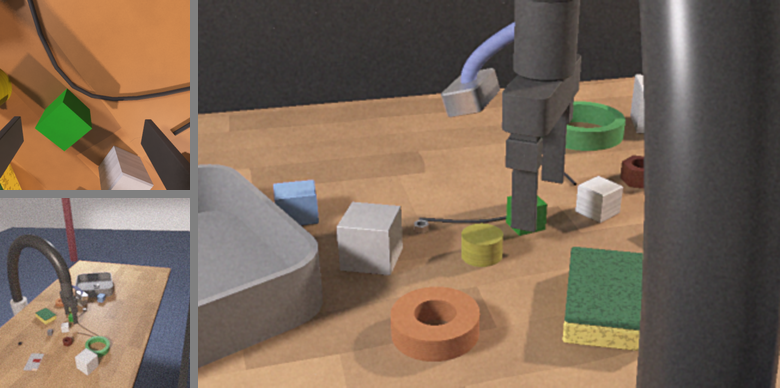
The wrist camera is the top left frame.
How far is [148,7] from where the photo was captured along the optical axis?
0.095 meters

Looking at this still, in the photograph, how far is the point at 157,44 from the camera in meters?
0.106

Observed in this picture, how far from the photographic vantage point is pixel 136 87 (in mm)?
118

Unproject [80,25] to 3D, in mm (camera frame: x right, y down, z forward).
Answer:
(-11, -51, 95)

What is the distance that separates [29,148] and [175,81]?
0.147 metres

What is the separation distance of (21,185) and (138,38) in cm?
18.7

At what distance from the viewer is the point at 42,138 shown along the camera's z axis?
129 millimetres

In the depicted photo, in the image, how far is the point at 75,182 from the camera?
0.502 feet

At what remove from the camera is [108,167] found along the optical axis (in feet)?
0.424

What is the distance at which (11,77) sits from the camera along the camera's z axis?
10.4 cm

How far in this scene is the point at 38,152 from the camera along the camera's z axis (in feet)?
0.440

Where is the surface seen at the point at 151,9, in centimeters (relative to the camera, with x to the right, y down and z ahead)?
(4.1, -6.2, 9.6)

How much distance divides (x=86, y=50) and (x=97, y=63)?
0.55 inches

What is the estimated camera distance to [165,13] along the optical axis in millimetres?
98

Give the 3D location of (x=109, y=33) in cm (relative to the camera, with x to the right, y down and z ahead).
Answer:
(1.1, -4.6, 9.9)

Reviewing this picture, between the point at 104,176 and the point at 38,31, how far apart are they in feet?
0.441
